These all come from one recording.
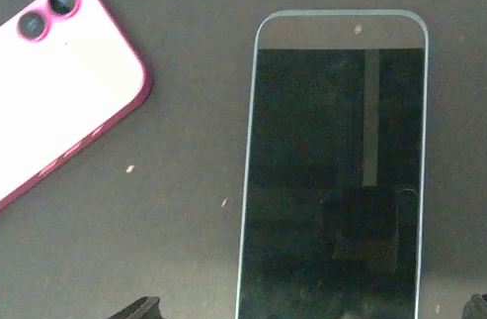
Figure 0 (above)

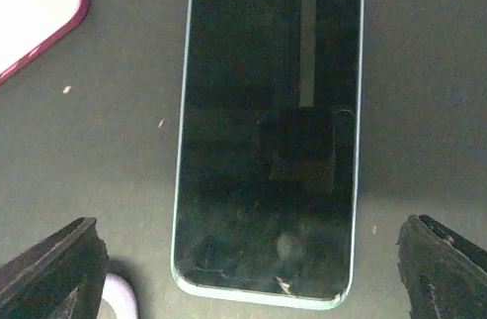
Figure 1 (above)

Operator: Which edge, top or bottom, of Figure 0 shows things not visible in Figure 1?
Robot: top
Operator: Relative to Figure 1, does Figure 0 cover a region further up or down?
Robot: up
